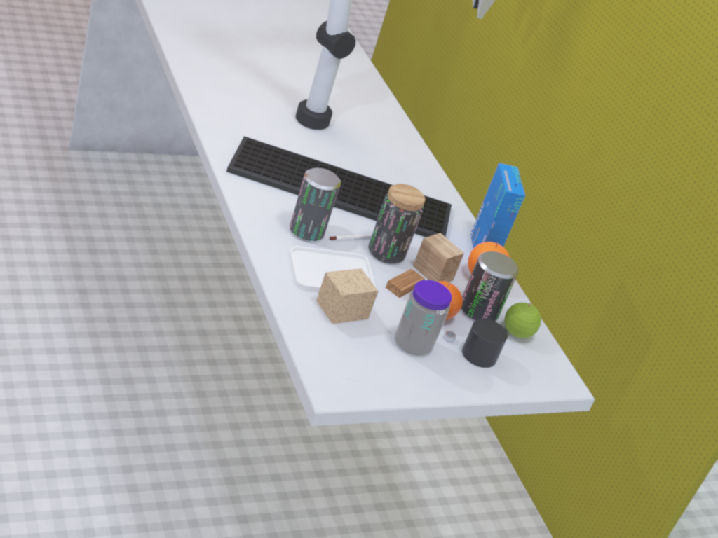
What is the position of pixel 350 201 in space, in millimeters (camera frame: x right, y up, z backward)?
(-15, 129, -2259)

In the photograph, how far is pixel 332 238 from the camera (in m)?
2.163

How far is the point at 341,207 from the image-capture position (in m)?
2.254

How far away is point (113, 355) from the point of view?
9.143 ft

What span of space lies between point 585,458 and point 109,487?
1.021 m

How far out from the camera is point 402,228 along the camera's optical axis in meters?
2.106

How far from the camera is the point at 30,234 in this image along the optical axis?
3060 millimetres

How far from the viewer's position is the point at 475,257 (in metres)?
2.159

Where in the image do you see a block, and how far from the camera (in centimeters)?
[404,283], 209.3 centimeters

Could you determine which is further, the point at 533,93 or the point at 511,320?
the point at 533,93

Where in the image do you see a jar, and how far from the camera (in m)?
[423,317], 1.916 m

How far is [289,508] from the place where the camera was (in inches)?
100.69

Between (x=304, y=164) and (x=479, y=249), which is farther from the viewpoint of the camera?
(x=304, y=164)

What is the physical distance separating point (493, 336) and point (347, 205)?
1.439ft

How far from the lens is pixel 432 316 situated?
75.34 inches

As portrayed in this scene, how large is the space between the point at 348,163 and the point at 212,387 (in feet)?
2.314

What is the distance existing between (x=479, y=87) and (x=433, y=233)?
2.842 ft

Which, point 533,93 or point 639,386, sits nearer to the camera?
point 639,386

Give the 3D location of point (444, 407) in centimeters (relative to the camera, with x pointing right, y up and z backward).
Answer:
(13.6, -22.0, -188.6)
